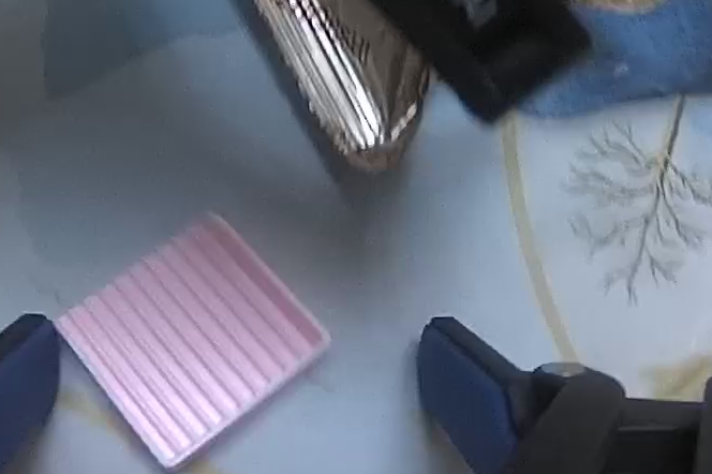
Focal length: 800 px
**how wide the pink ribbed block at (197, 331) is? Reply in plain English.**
Width-wise, the pink ribbed block at (197, 331) comes in at 4.4 cm.

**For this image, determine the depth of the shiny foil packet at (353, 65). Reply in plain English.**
The picture puts the shiny foil packet at (353, 65) at a depth of 18.6 cm.

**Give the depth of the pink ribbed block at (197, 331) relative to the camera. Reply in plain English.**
The pink ribbed block at (197, 331) lies at roughly 16.7 cm from the camera.

